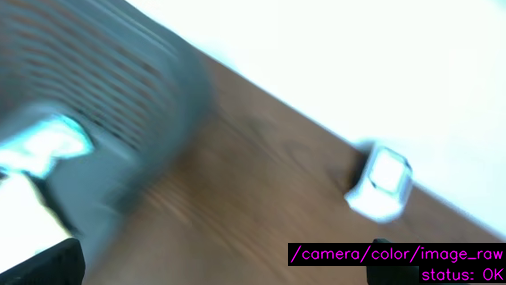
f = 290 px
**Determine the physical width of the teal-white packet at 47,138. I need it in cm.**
Roughly 7.4 cm.

